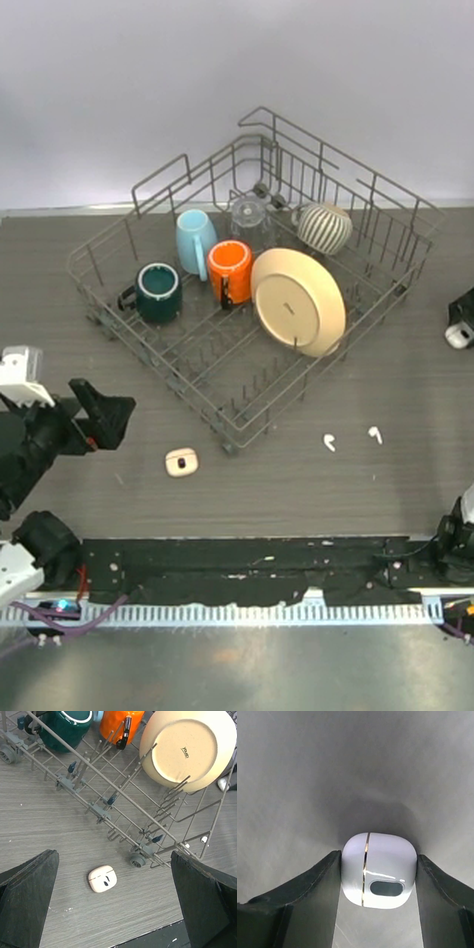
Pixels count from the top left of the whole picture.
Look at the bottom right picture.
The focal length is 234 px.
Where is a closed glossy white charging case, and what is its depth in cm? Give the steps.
Pixel: (379, 872)
Edge pixels: (374, 908), (381, 833)
Apparent size = sqrt((381 - 374)**2 + (908 - 833)**2) = 75 px
Real size ~ 4.6 cm
Depth = focal length * real size / apparent size = 234 * 4.6 / 75 = 14.4 cm
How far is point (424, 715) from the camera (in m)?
0.103
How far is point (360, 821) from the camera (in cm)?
14.1
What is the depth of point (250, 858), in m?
0.173
